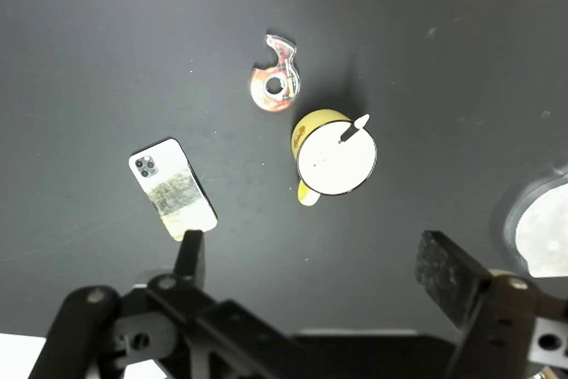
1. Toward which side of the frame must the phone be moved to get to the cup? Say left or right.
Right
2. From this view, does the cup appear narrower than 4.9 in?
Yes
